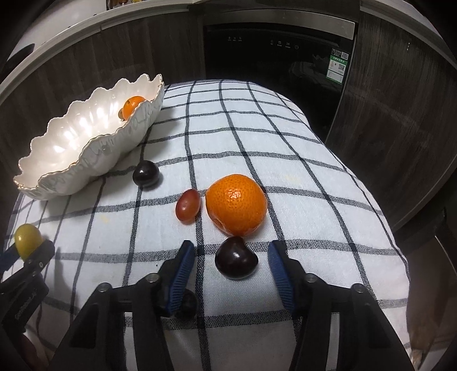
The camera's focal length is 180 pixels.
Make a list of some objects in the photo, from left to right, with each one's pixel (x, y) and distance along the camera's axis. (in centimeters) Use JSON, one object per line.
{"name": "dark cherry", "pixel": [146, 173], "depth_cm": 15.3}
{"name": "dark cherry", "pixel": [188, 310], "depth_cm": 8.9}
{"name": "dark cherry", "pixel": [233, 259], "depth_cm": 10.3}

